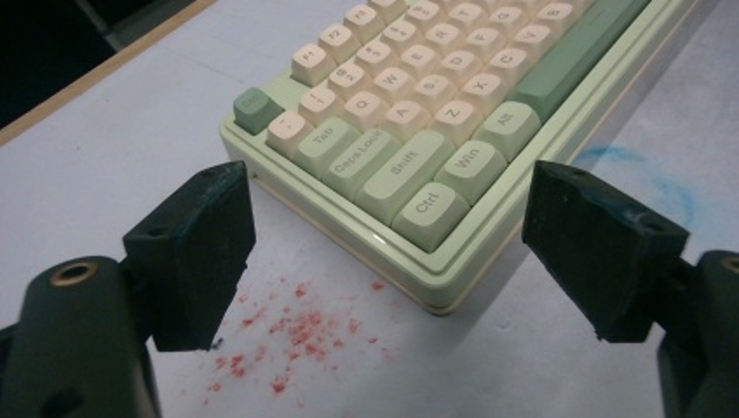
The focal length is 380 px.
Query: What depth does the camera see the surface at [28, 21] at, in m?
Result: 1.218
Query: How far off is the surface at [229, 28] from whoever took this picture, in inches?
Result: 12.8
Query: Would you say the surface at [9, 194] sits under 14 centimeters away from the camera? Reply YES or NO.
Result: NO.
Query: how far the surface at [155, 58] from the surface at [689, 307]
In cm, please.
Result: 38.8
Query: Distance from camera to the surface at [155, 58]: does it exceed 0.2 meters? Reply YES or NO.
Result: YES.
